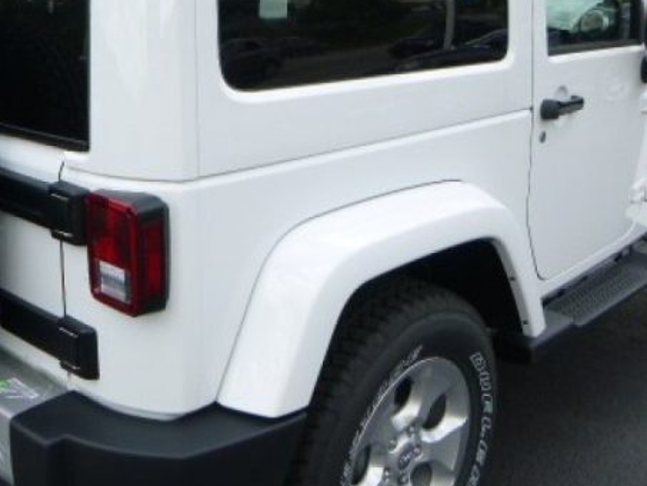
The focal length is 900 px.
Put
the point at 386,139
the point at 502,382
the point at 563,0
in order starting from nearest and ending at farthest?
1. the point at 386,139
2. the point at 563,0
3. the point at 502,382

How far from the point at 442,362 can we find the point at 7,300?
114 centimetres

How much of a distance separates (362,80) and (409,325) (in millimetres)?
614

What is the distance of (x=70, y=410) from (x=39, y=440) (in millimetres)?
128

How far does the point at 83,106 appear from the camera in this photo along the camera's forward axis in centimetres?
193

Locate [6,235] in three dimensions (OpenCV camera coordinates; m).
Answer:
(-0.79, -0.02, 2.20)

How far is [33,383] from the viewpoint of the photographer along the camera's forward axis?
7.15ft

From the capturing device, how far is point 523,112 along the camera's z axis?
9.13 feet

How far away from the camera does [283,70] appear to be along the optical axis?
2032 millimetres

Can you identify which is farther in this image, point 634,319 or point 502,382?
point 634,319

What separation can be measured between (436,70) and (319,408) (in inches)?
38.2

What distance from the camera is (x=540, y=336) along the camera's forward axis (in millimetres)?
2822

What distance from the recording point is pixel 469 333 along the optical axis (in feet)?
8.07

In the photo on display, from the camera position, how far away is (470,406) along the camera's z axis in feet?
8.54

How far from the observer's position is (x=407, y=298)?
7.62ft

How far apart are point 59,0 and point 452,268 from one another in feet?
4.51

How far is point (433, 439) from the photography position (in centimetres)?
253

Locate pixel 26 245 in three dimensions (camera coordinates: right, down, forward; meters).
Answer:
(-0.72, 0.01, 2.15)

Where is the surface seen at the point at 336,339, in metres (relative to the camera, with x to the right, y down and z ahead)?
(0.03, 0.23, 2.19)

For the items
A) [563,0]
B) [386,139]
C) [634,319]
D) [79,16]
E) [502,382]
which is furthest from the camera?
[634,319]

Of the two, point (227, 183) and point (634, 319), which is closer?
point (227, 183)

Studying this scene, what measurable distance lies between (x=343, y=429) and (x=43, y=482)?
68cm

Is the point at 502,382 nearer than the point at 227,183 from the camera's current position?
No
